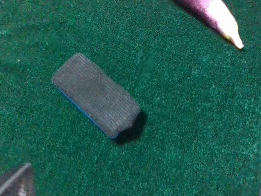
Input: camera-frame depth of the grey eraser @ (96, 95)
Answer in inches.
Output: 14.5 inches
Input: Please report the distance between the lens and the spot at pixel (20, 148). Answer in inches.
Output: 14.6 inches
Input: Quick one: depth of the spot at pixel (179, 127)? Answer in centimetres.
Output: 38.4 centimetres
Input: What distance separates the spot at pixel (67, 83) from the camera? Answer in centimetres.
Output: 37.4 centimetres
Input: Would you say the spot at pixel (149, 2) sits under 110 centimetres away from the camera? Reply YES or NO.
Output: YES
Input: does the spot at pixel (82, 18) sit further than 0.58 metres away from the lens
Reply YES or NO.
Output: NO
